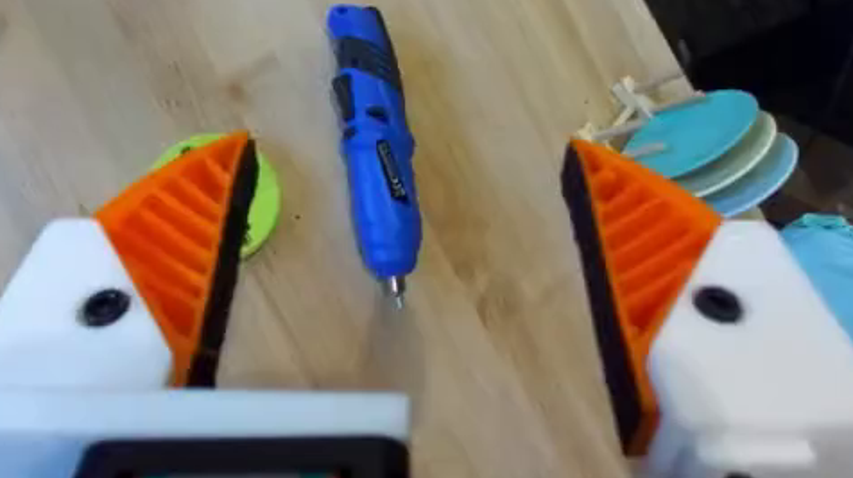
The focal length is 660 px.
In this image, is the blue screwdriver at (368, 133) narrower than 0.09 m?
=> yes
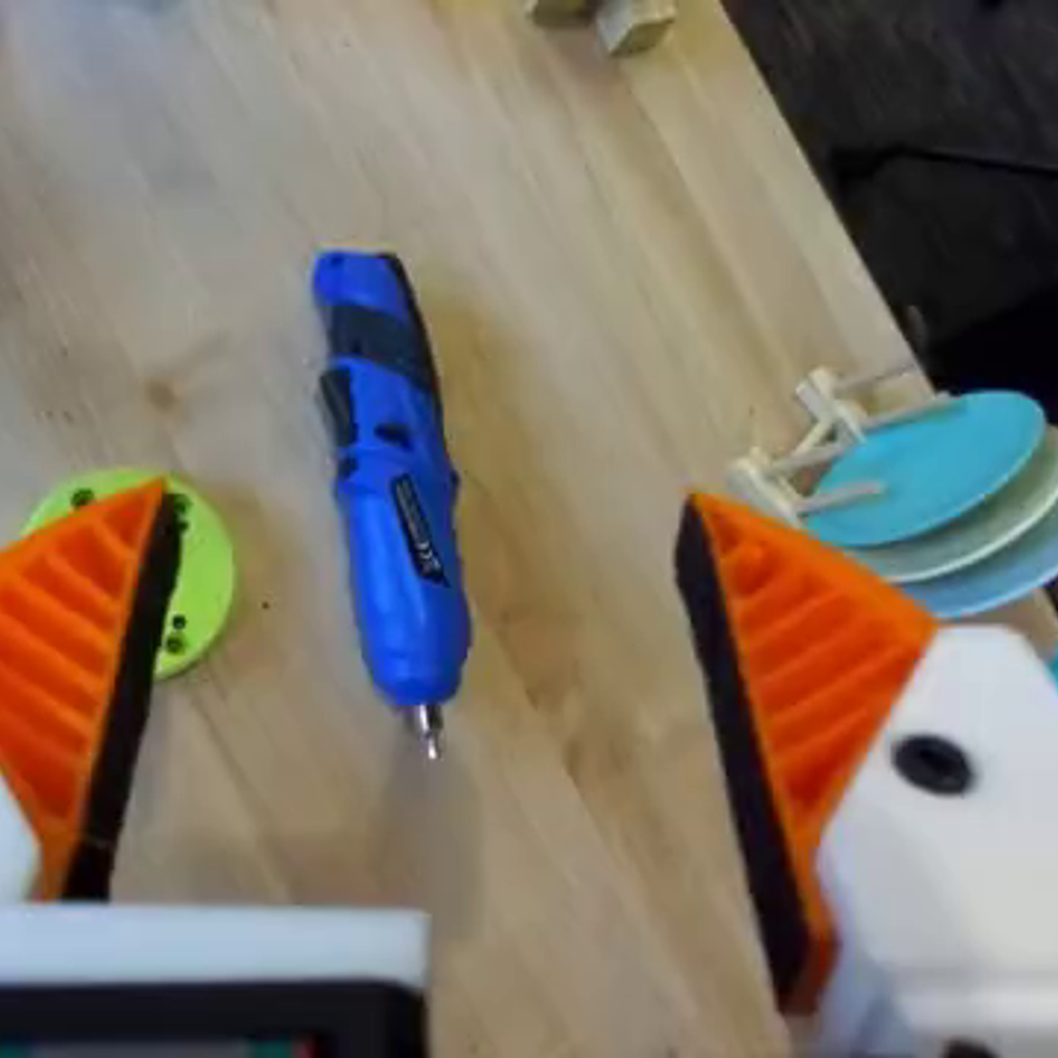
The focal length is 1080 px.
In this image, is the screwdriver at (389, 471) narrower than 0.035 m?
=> no
